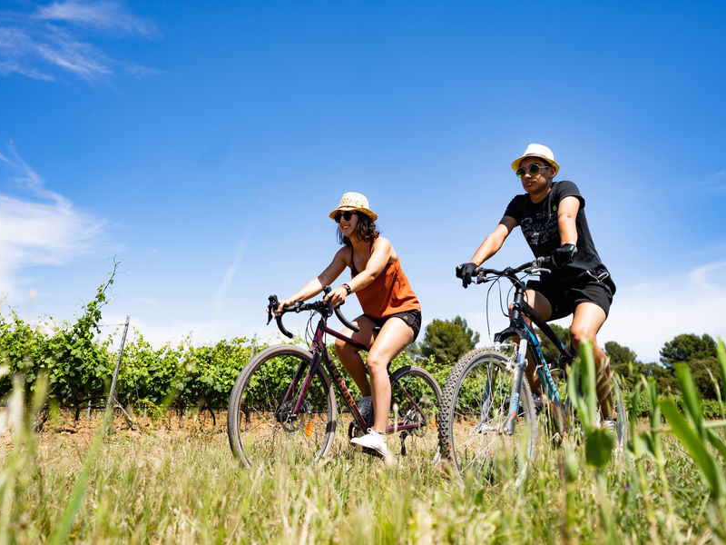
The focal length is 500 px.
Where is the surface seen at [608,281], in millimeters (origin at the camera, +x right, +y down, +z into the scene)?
(1777, 64, 3629)

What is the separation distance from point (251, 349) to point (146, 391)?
6.55ft

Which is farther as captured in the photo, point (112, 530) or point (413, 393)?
point (413, 393)

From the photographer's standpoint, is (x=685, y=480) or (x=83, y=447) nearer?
(x=685, y=480)

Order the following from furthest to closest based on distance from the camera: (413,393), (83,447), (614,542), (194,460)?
1. (413,393)
2. (83,447)
3. (194,460)
4. (614,542)

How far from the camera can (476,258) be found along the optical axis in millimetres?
3800

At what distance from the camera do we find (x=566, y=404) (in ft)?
9.21

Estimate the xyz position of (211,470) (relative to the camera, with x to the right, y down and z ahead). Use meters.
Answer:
(-0.77, 1.01, 2.56)

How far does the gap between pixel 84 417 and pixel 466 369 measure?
7870 mm

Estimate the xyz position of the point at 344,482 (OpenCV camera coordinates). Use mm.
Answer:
(-84, 960, 2295)

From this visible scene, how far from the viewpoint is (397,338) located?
380cm

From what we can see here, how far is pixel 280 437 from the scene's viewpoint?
3610mm

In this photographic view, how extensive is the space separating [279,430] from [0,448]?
1.76 m

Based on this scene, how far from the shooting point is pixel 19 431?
31.4 inches

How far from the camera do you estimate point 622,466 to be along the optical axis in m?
1.83

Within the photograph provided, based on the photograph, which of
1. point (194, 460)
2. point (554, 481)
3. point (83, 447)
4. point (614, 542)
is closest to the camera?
point (614, 542)

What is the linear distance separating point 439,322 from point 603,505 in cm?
4599

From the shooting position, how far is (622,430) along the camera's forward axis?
11.1 ft

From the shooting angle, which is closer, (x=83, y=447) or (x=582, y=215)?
(x=582, y=215)

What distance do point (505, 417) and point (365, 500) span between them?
1609 millimetres

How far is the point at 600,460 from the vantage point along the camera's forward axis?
3.20 ft

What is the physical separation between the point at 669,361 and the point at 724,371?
60.1 meters

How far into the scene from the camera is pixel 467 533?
1.32 m
